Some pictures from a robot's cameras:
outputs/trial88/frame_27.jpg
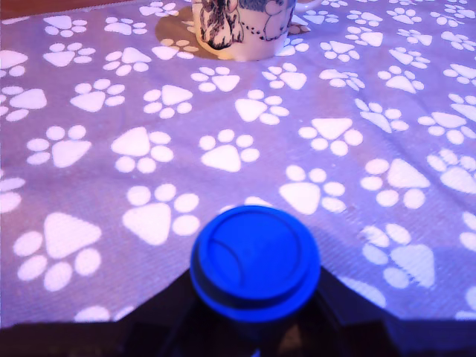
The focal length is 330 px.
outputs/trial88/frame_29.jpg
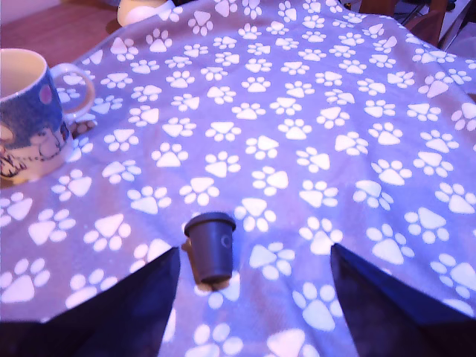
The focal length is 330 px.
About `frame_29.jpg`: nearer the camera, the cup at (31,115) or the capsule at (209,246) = the capsule
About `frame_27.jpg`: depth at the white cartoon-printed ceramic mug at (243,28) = 22.6 centimetres
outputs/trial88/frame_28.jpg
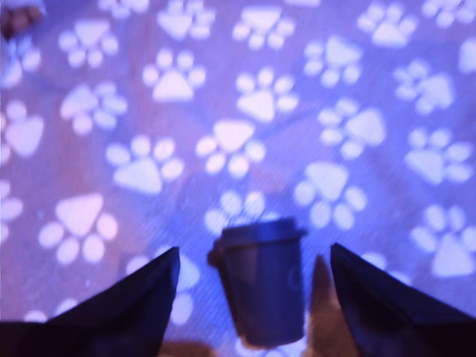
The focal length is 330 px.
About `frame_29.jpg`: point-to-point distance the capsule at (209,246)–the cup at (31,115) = 16.9 centimetres
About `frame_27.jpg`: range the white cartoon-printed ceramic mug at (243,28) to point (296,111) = 7.1 centimetres
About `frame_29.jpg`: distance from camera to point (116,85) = 38.2 centimetres
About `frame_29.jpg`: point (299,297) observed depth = 21.7 centimetres
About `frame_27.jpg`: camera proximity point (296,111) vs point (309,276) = point (309,276)
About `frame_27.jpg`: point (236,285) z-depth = 8.2 centimetres
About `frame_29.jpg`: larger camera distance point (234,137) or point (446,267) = point (234,137)
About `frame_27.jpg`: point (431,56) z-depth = 26.8 centimetres
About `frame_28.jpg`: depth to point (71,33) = 18.8 centimetres
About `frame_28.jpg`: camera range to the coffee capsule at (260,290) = 11.5 centimetres
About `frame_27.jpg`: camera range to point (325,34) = 28.0 centimetres
